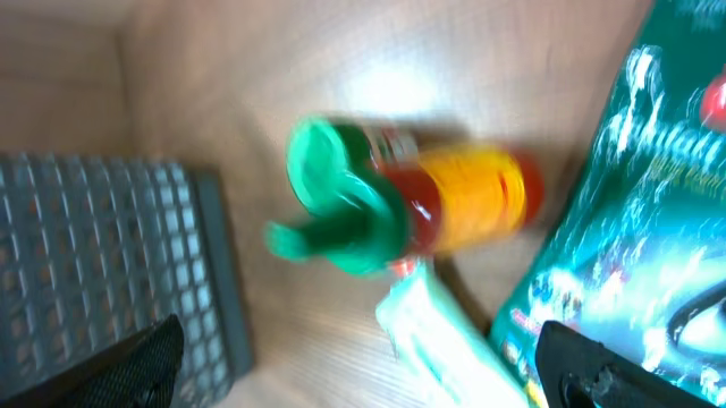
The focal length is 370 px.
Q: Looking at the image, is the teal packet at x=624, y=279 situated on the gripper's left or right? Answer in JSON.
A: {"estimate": "right"}
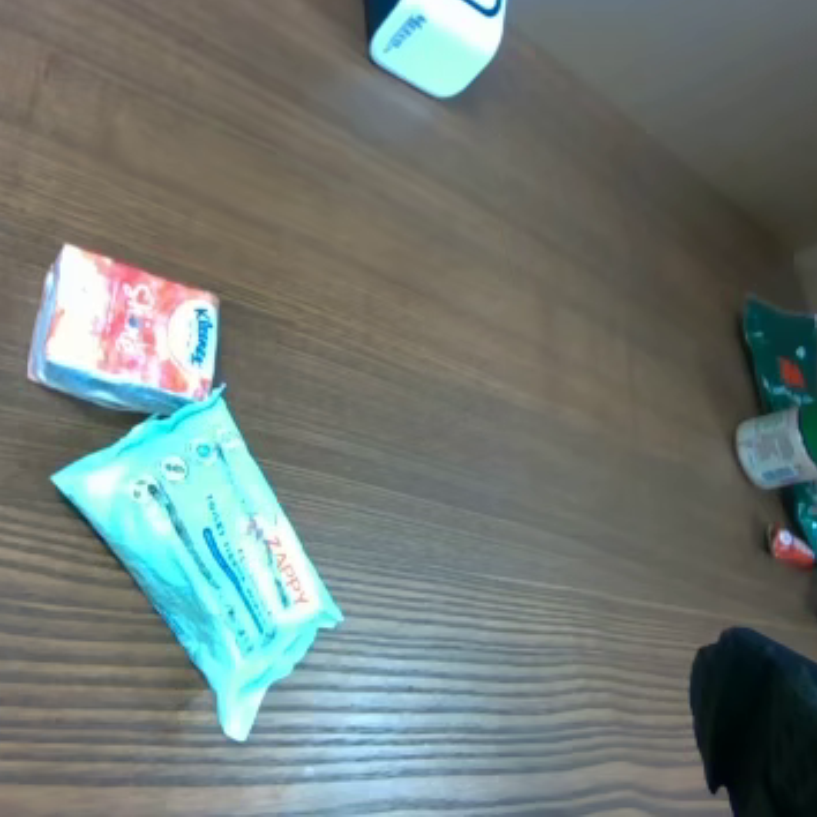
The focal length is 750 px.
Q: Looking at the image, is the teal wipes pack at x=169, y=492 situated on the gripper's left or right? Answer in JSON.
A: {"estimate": "left"}
